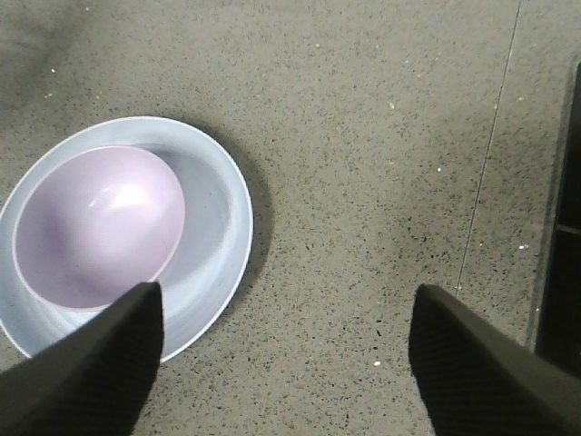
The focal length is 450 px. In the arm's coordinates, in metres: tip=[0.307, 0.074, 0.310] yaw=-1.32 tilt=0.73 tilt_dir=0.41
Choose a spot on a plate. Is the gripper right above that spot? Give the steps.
Plate: at (201, 279)
Going straight down, the gripper lands at: (327, 351)
Offset right in the image ≈ -0.102 m
Offset up in the image ≈ 0.055 m
Image right, in the arm's axes = (cos(yaw), sin(yaw)) = (cos(-1.32), sin(-1.32)) = (0.248, -0.969)
Image up, in the arm's axes = (-sin(yaw), cos(yaw)) = (0.969, 0.248)
Move = offset right * image right + offset up * image up = -0.102 * (0.248, -0.969) + 0.055 * (0.969, 0.248) = (0.028, 0.112) m
New position = tip + move = (0.307, 0.074) + (0.028, 0.112) = (0.335, 0.186) m
Distance to move = sqrt(0.028^2 + 0.112^2) = 0.115 m
Lined up (within 0.02 m)? 0.115 >= 0.02, so no
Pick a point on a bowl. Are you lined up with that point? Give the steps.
Bowl: at (100, 224)
Going straight down, the gripper lands at: (327, 351)
Offset right in the image ≈ -0.196 m
Offset up in the image ≈ 0.104 m
Image right, in the arm's axes = (cos(yaw), sin(yaw)) = (cos(-1.32), sin(-1.32)) = (0.248, -0.969)
Image up, in the arm's axes = (-sin(yaw), cos(yaw)) = (0.969, 0.248)
Move = offset right * image right + offset up * image up = -0.196 * (0.248, -0.969) + 0.104 * (0.969, 0.248) = (0.052, 0.216) m
New position = tip + move = (0.307, 0.074) + (0.052, 0.216) = (0.359, 0.290) m
Distance to move = sqrt(0.052^2 + 0.216^2) = 0.222 m
Lined up (within 0.02 m)? 0.222 >= 0.02, so no
